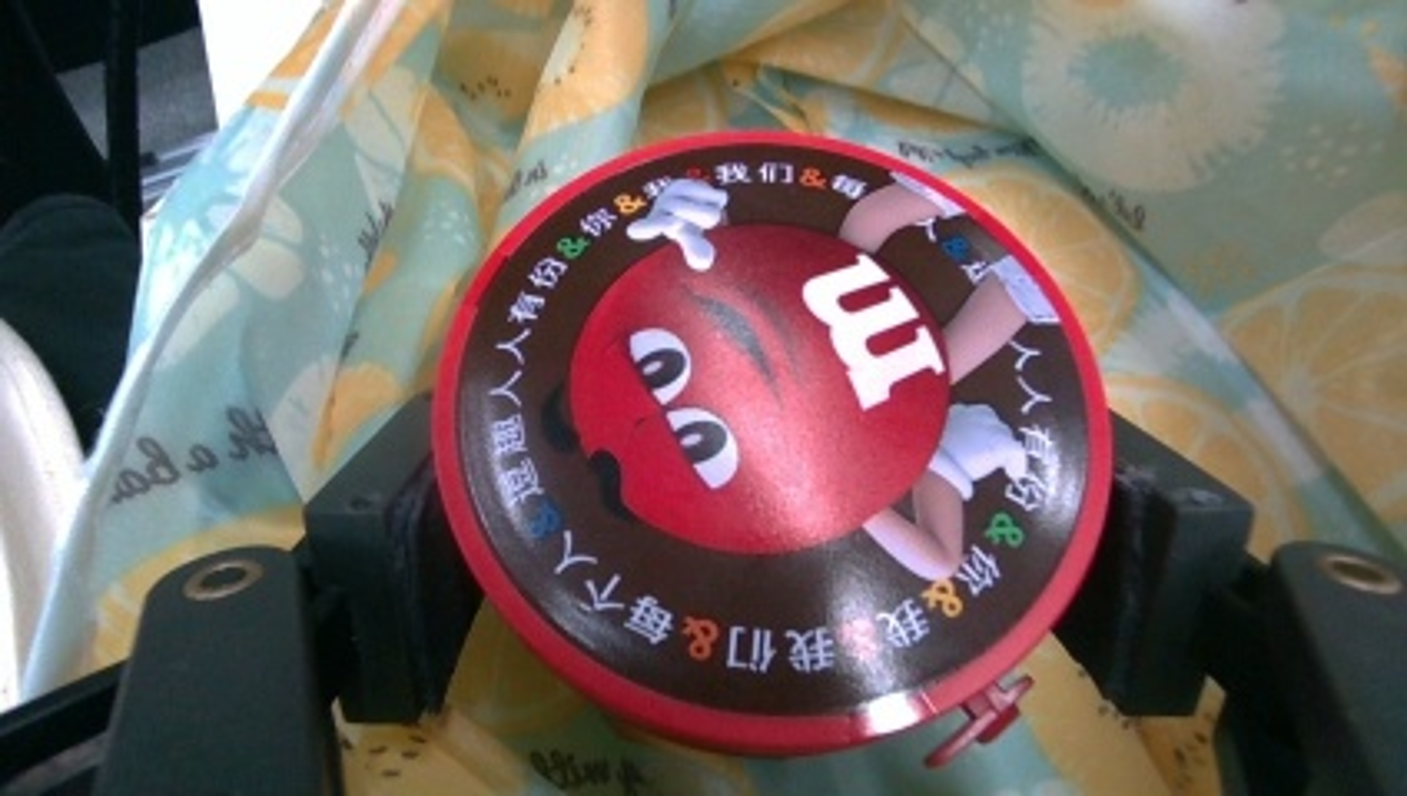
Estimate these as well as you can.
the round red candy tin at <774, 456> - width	6.6 cm
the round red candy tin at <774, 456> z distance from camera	7.0 cm
